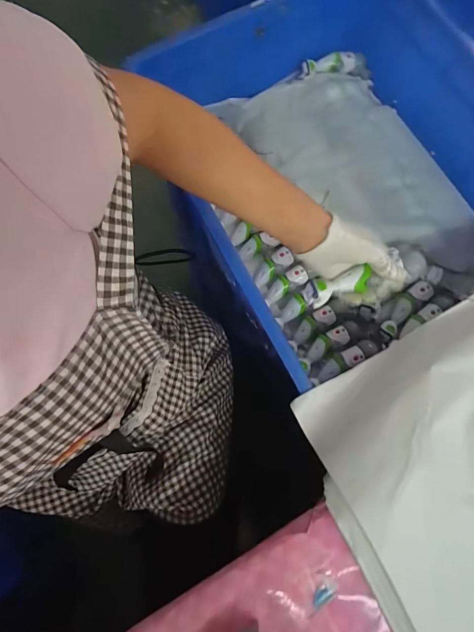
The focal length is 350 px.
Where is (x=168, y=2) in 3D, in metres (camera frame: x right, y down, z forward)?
(-0.283, -1.296, 1.428)

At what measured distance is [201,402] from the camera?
0.492m

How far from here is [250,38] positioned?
56.4 cm

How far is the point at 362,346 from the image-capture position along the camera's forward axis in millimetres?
551

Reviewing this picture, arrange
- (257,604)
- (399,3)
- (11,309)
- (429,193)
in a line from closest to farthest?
(11,309), (257,604), (399,3), (429,193)

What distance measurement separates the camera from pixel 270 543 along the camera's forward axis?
323mm

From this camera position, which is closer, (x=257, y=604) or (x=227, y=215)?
(x=257, y=604)

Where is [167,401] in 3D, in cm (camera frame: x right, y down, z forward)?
(-8.5, 10.5, 42.4)

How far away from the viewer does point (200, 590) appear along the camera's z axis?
0.316 m

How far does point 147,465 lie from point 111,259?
34.1 centimetres

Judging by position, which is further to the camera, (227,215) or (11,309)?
(227,215)

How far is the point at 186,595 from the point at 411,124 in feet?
2.626

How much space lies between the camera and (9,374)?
7.39 inches

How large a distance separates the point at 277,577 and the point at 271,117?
692 mm

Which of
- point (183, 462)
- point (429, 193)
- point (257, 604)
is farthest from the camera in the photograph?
point (429, 193)

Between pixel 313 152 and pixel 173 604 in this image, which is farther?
pixel 313 152

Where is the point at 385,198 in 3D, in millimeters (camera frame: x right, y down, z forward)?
(268, -213, 624)

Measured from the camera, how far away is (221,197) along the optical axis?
14.26 inches

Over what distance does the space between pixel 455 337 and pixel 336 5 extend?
0.557m

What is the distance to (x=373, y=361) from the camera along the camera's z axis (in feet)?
1.348

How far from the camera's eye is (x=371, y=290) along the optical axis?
16.05 inches

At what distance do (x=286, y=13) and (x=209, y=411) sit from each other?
63.6cm

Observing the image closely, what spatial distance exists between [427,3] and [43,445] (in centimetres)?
73.8
